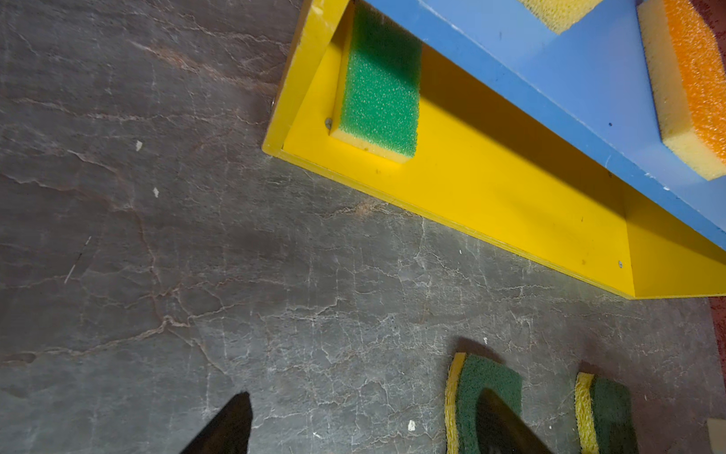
### What's the distance from my viewpoint to pixel <424, 267>?
266 mm

### What's the distance from my viewpoint to pixel <35, 414>?
141 mm

### What's the distance from my viewpoint to pixel <679, 438>?
400 mm

### What's the distance from my viewpoint to pixel <471, 243>?
299 mm

